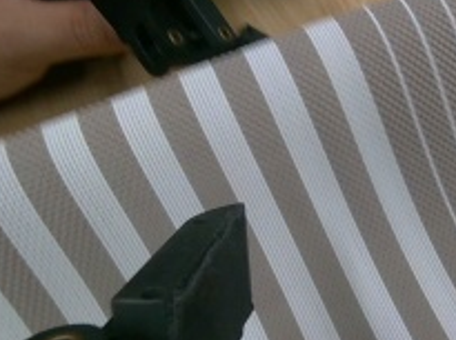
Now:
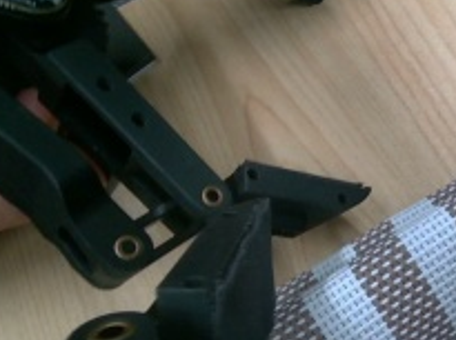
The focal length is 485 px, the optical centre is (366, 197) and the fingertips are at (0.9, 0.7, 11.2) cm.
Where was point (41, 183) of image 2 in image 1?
out of view
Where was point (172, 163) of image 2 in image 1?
[204, 9]
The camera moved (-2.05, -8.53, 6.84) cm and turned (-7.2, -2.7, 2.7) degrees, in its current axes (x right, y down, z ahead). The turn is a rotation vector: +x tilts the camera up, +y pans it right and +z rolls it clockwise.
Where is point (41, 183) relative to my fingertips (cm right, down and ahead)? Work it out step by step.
In image 1: out of view, so can't triangulate
Depth by eye: about 10.1 cm
Right of the camera = (x - centre x) * depth / focal length = (41 - 366) * 10.1 / 485 = -6.8 cm
Down from the camera = (y - centre y) * depth / focal length = (183 - 197) * 10.1 / 485 = -0.3 cm
Offset = (right, down, depth) - fingertips = (-6.8, -0.3, 10.1) - (0.9, 0.7, 11.2) = (-7.7, -1.0, -1.1) cm
Between the fingers? no
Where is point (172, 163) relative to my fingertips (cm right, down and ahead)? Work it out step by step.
In image 1: (204, 9)
Lens distortion: small
Without the rotation = (204, 9) rotated by (7.2, 2.7, -2.7) degrees = (210, -54)
Parallax in y = -54 - 163 = -217 px
Pixels from centre = -54 - 197 = -251 px
Depth = (focal length * move down - pixels from centre * move ahead) / parallax = (485 * (-8.53) - (-251) * 6.84) / (-217) = (-4137.05 - (-1716.84)) / (-217) = -2420.21 / (-217) = 11.2 cm
Right of the camera = (x - centre x) * depth / focal length = (172 - 366) * 11.2 / 485 = -4.5 cm
Down from the camera = (y - centre y) * depth / focal length = (163 - 197) * 11.2 / 485 = -0.8 cm
Offset = (right, down, depth) - fingertips = (-4.5, -0.8, 11.2) - (0.9, 0.7, 11.2) = (-5.4, -1.5, 0.0) cm
Between the fingers? no
